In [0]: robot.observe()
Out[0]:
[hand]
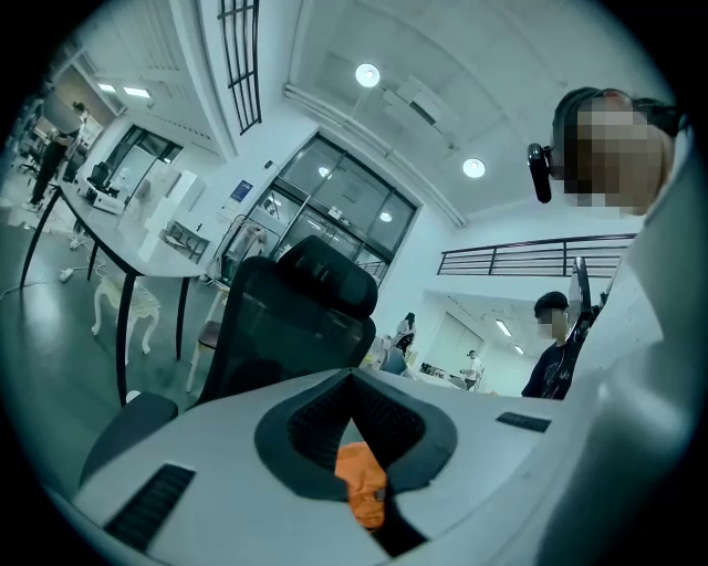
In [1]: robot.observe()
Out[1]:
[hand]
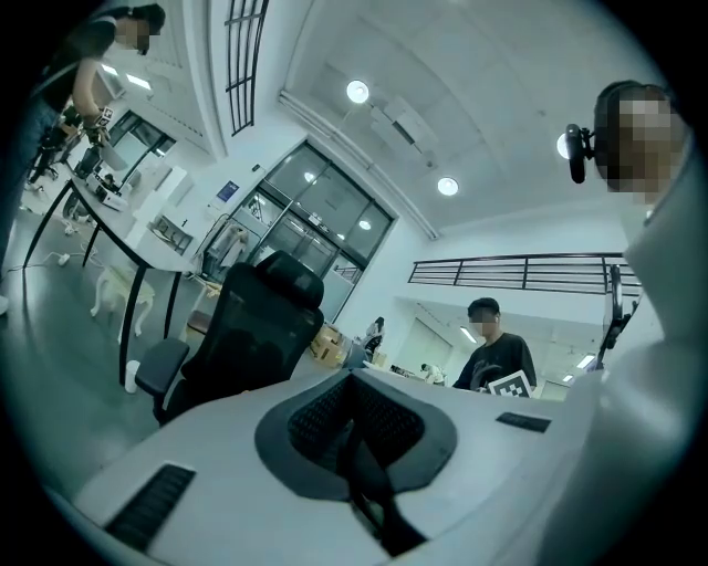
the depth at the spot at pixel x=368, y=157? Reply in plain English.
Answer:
Roughly 13.0 ft.
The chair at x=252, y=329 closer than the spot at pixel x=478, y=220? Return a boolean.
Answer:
True
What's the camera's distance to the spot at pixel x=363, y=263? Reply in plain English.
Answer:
Somewhere near 16.0 ft.
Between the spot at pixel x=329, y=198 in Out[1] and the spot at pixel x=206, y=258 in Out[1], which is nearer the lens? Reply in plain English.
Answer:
Looks like the spot at pixel x=206, y=258 in Out[1].
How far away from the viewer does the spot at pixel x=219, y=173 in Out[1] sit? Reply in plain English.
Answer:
9.0 ft or so.
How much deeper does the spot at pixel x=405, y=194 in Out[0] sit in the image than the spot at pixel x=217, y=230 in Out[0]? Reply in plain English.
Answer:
Depth difference is 5.8 ft.
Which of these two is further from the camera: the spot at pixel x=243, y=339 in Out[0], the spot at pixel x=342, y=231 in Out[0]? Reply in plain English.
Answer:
The spot at pixel x=342, y=231 in Out[0] sits farther back.
